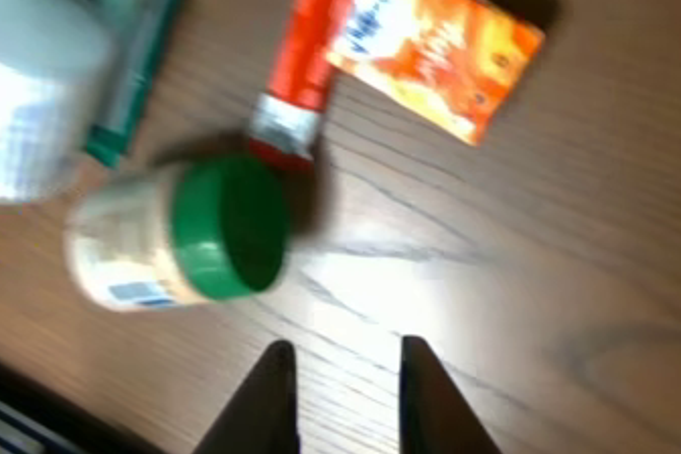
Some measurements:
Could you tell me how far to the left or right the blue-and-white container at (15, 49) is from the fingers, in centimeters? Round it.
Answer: 14 cm left, roughly.
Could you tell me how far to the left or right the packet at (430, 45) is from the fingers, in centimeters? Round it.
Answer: 3 cm right, roughly.
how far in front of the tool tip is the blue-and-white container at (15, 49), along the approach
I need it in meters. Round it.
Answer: The blue-and-white container at (15, 49): 0.20 m.
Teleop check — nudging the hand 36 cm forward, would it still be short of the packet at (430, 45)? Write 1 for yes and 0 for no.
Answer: 0
